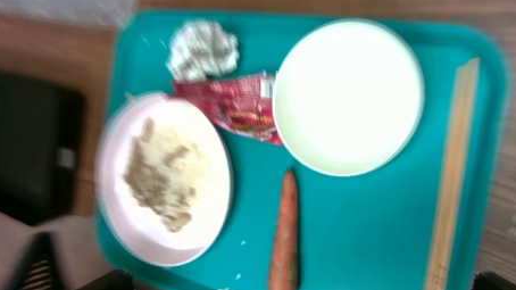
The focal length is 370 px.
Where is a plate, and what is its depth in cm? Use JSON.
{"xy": [166, 248], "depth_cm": 41.8}
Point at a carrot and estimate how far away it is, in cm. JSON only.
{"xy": [283, 283], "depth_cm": 34.0}
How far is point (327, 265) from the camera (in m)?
0.343
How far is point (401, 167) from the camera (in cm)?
31.5
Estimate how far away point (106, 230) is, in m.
0.456
